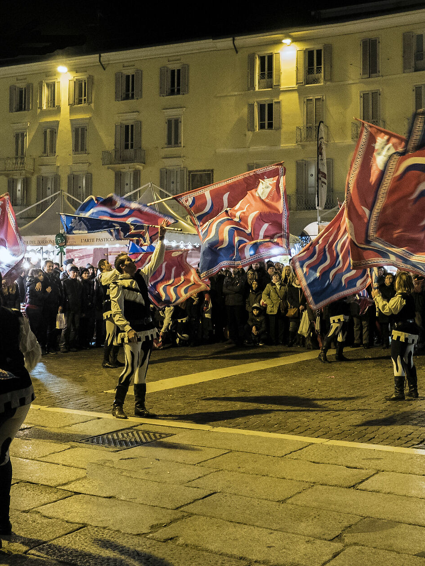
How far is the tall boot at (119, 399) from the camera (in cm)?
833.9
